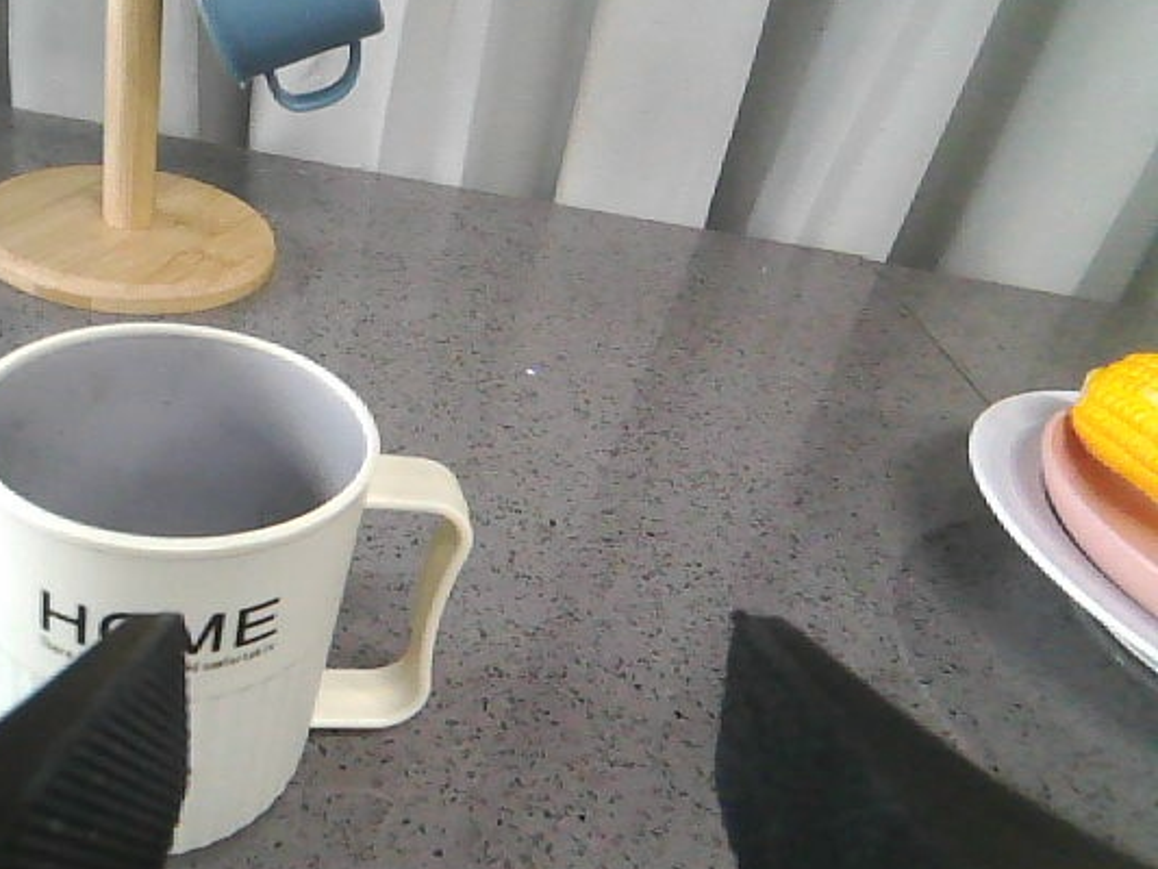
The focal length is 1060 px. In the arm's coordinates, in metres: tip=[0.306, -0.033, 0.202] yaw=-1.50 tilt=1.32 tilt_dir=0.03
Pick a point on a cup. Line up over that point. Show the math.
Cup: at (190, 470)
Spot straight below the gripper: below the picture
Error right in the picture ≈ -0.059 m
Error up in the picture ≈ 0.142 m
Picture right, in the arm's axes = (cos(yaw), sin(yaw)) = (cos(-1.50), sin(-1.50)) = (0.071, -0.997)
Picture up, in the arm's axes = (-sin(yaw), cos(yaw)) = (0.997, 0.071)
Move = error right × picture right + error up × picture up = -0.059 × (0.071, -0.997) + 0.142 × (0.997, 0.071) = (0.137, 0.069) m
Target = tip + move = (0.306, -0.033) + (0.137, 0.069) = (0.443, 0.036) m
Distance to move = √(0.137² + 0.069²) = 0.153 m
Already lined up (within 0.02 m)? 0.153 ≥ 0.02, so no
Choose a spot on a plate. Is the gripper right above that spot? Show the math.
Plate: at (1007, 435)
Spot straight below the gripper: below the picture
Error right in the picture ≈ 0.235 m
Error up in the picture ≈ 0.265 m
Picture right, in the arm's axes = (cos(yaw), sin(yaw)) = (cos(-1.50), sin(-1.50)) = (0.071, -0.997)
Picture up, in the arm's axes = (-sin(yaw), cos(yaw)) = (0.997, 0.071)
Move = error right × picture right + error up × picture up = 0.235 × (0.071, -0.997) + 0.265 × (0.997, 0.071) = (0.281, -0.215) m
Target = tip + move = (0.306, -0.033) + (0.281, -0.215) = (0.587, -0.248) m
Distance to move = √(0.281² + (-0.215)²) = 0.354 m
Lined up (within 0.02 m)? 0.354 ≥ 0.02, so no
